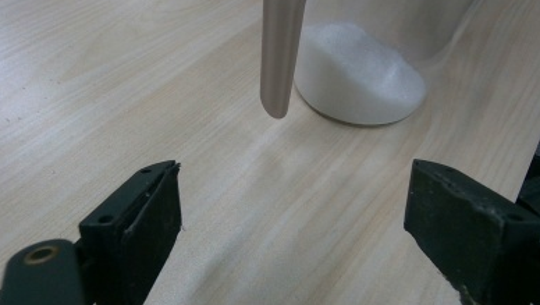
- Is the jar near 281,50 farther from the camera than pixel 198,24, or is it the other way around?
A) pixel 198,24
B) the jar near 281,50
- A
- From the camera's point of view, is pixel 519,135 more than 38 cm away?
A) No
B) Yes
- A
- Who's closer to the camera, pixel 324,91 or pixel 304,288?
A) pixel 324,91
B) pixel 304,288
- B
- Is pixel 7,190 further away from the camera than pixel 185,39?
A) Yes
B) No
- B
